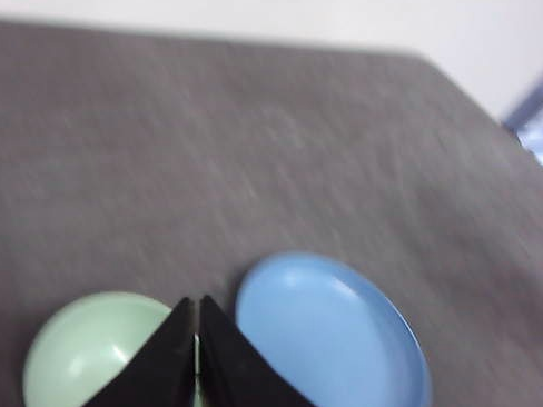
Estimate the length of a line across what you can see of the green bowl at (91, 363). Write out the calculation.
Real size ≈ 11.4 cm
Opposite edges: (23, 400), (141, 294)
Size in the image = sqrt((141 - 23)^2 + (400 - 294)^2) = 159 px
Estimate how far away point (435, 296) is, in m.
0.611
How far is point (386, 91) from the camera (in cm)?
96.4
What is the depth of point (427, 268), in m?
0.643
